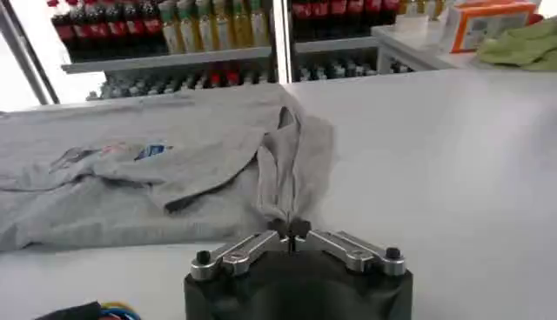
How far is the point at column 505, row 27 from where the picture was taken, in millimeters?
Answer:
616
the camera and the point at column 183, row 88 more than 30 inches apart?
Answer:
yes
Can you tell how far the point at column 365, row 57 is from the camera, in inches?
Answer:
54.9
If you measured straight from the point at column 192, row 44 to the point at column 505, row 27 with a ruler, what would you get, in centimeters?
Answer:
105.1
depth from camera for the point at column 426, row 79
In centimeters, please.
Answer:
50.2
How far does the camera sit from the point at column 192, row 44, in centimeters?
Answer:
119.5
